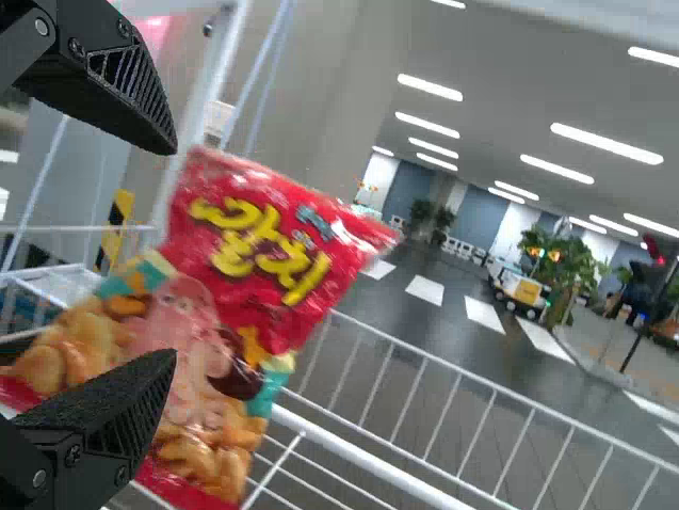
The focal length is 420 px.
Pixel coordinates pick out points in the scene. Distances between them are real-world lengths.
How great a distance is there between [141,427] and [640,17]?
0.350 m

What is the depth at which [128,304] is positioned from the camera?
252 millimetres

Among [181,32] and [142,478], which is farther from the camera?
[181,32]

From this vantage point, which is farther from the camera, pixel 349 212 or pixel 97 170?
pixel 97 170

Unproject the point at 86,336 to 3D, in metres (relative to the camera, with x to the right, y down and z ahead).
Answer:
(-0.152, 0.049, 0.251)

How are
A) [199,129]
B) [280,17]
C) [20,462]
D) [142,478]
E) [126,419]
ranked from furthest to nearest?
[280,17] → [199,129] → [142,478] → [126,419] → [20,462]

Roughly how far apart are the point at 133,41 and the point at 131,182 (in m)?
1.646

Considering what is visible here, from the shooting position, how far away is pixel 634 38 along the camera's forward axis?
262 millimetres

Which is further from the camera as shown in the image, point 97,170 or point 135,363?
point 97,170

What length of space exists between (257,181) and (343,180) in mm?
1572

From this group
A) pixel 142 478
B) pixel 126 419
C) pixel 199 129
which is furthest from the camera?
pixel 199 129

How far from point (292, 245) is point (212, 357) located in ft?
0.274

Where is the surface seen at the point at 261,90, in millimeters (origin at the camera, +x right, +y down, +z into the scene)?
(-262, -556, 1403)

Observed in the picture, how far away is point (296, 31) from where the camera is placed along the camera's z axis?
53.54 inches

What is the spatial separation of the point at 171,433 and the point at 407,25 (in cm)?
194.1

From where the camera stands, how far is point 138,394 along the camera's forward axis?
137 millimetres

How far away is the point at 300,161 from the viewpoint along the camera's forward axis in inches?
55.08

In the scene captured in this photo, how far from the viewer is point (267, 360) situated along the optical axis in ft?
0.872

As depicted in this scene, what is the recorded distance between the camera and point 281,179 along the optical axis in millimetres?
302

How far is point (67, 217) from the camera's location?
1.627 metres

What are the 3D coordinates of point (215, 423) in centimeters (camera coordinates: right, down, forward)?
(-7.3, 10.0, 24.8)

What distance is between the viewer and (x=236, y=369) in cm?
25.0

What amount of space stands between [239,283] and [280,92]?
1274 mm
